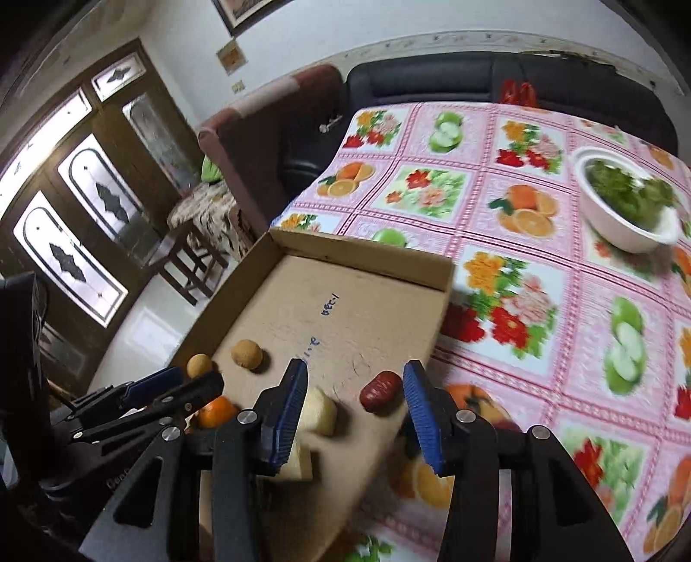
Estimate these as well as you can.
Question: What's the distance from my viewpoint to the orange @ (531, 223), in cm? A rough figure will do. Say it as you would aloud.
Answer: Twenty-two centimetres

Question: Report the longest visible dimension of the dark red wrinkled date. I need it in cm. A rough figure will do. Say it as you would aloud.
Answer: Three centimetres

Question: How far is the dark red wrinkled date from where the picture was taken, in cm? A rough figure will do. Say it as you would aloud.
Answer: Sixteen centimetres

